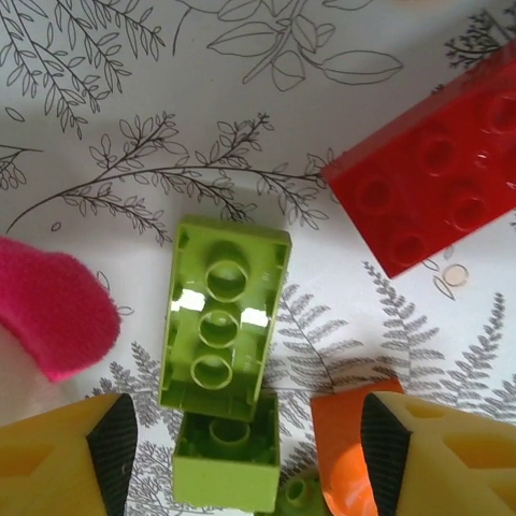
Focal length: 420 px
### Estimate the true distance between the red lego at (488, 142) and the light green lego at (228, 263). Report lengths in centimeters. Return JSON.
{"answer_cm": 7.0}

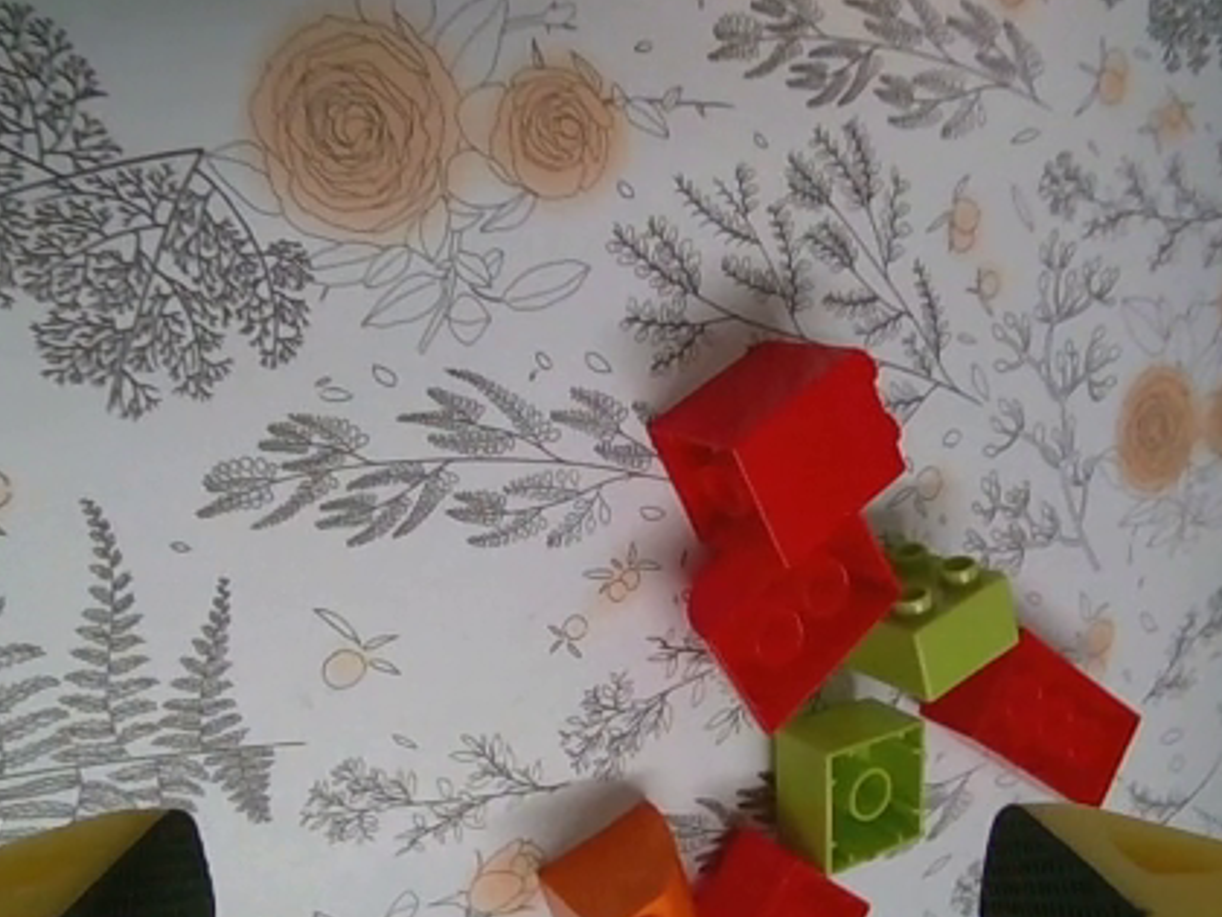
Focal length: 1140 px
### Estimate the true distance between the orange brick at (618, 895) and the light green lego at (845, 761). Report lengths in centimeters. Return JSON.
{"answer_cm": 6.9}

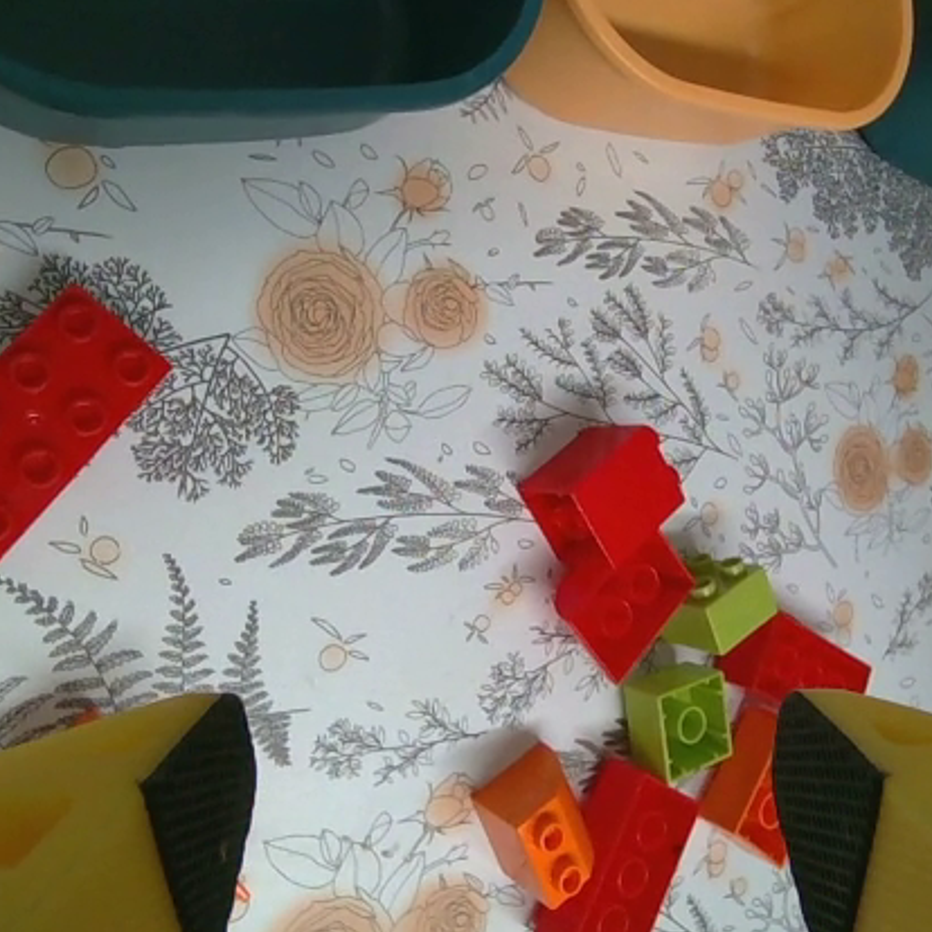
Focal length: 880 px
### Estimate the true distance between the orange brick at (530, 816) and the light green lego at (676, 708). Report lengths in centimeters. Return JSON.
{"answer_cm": 7.1}

